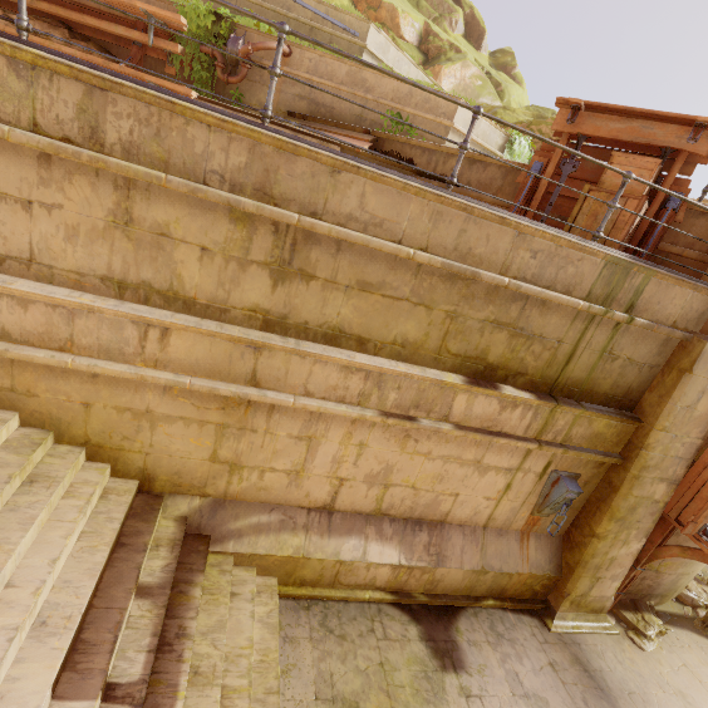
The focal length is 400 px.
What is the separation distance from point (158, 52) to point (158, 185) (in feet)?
28.4

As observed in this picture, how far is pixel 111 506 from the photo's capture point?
471 centimetres

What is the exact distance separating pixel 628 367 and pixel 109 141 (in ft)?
23.9

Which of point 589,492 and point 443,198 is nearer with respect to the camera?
point 443,198

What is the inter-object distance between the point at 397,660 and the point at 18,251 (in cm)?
694

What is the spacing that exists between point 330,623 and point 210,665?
2.07m

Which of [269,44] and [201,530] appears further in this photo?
[269,44]

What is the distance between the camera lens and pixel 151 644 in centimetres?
386

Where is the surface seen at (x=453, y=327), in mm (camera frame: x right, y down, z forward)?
(1312, -351, 5386)

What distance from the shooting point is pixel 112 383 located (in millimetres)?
4618

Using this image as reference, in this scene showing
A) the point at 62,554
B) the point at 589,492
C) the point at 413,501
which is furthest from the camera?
the point at 589,492

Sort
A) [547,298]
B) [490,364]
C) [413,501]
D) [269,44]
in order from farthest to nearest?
[269,44] → [413,501] → [490,364] → [547,298]

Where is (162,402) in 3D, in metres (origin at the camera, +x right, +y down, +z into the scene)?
(-2.35, 0.60, 4.83)

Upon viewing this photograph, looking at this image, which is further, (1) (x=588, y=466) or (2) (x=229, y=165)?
(1) (x=588, y=466)

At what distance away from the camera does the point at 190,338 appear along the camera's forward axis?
458 centimetres

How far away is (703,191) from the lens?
6.50 m

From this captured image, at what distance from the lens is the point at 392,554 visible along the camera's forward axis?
620 centimetres

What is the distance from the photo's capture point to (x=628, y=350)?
20.0 ft

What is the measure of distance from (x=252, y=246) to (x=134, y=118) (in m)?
1.56

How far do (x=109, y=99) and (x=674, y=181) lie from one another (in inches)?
305

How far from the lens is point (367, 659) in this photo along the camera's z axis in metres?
5.45

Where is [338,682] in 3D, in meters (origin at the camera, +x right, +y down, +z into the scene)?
(-0.21, 4.27, 5.07)

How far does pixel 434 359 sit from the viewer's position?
218 inches
